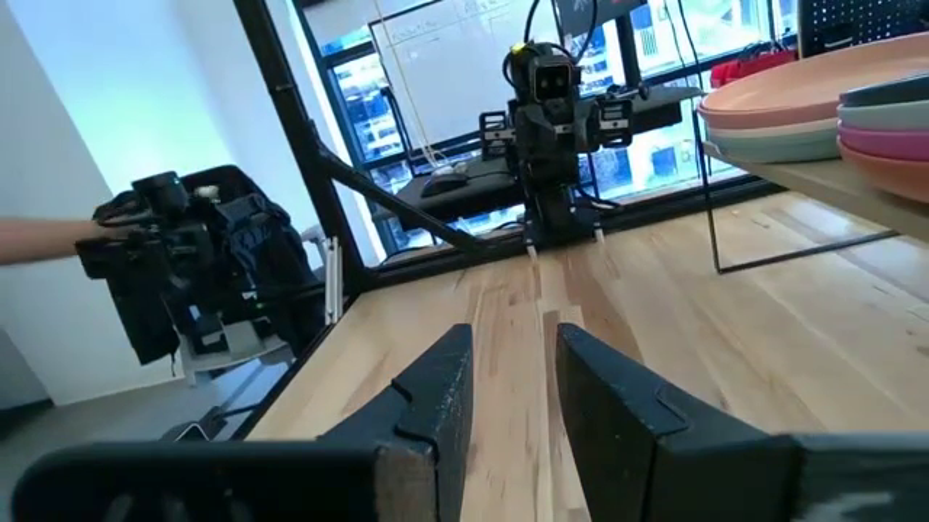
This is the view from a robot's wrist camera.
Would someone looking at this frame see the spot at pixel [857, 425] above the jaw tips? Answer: No
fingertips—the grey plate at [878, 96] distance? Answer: Approx. 8.3in
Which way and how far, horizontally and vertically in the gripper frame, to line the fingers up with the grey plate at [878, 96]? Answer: Right by 6.5in and up by 2.0in
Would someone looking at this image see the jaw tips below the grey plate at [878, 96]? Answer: Yes
